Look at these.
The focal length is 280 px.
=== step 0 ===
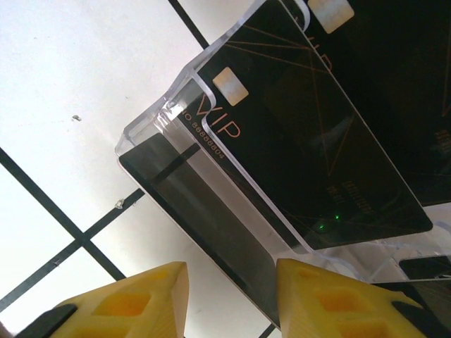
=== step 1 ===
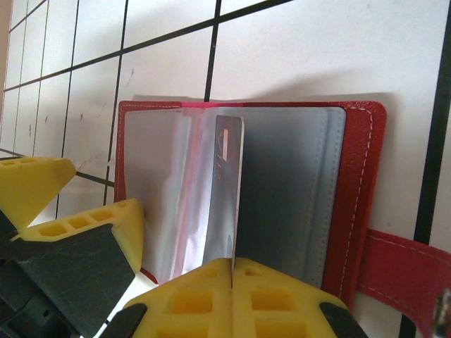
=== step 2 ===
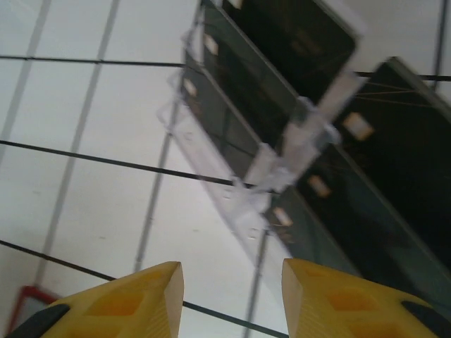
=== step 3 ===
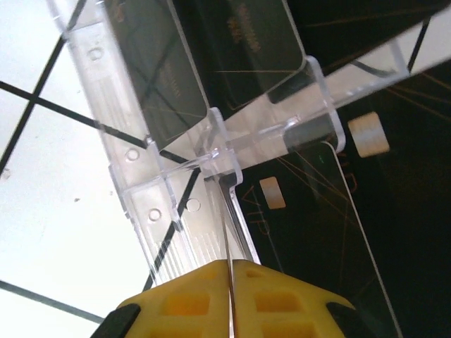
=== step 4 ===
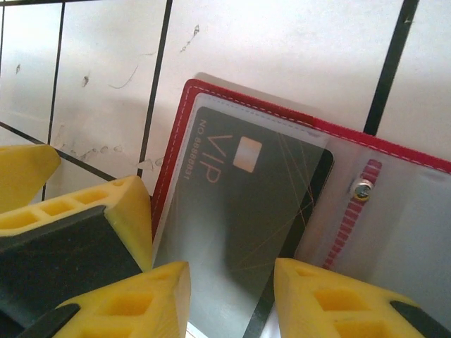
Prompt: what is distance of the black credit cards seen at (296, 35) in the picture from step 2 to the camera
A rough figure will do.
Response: The camera is 12cm from the black credit cards seen at (296, 35) in the picture from step 2.

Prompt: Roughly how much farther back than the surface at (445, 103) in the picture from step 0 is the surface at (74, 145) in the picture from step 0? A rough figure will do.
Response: Around 4cm deeper.

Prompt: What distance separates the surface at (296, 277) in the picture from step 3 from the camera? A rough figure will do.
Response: It's 10cm away.

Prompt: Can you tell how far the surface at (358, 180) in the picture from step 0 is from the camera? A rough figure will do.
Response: Maybe 9cm.

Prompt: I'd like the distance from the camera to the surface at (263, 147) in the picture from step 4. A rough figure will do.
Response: 9cm or so.

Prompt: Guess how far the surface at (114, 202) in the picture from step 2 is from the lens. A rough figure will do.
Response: Close to 25cm.

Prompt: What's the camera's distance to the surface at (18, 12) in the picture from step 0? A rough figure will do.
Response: 11cm or so.

